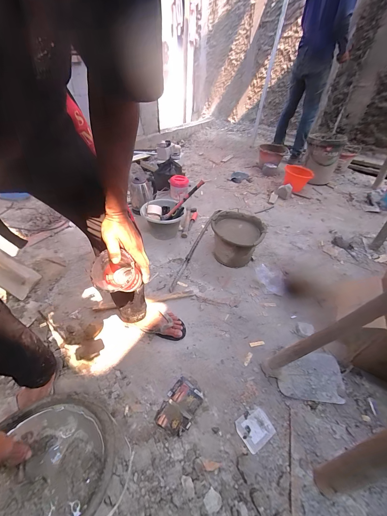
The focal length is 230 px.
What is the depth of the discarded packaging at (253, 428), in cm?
70.9
